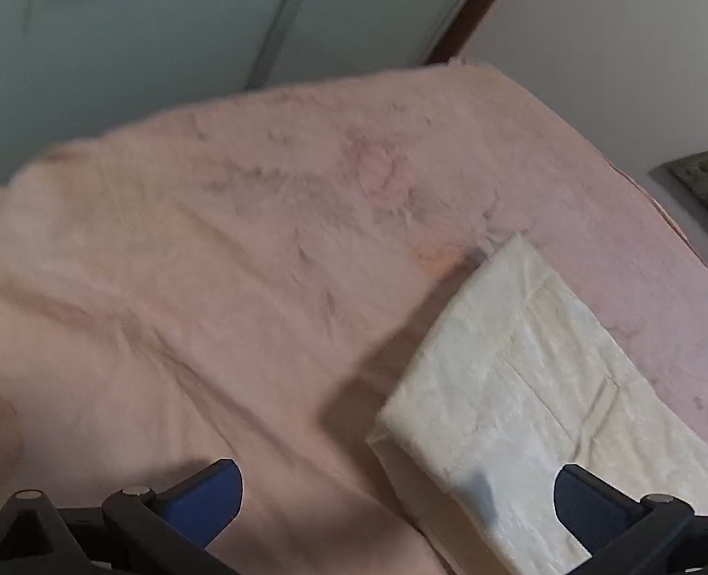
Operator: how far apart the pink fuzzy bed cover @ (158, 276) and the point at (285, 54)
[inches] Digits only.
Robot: 33.5
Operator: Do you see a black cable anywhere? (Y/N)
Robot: N
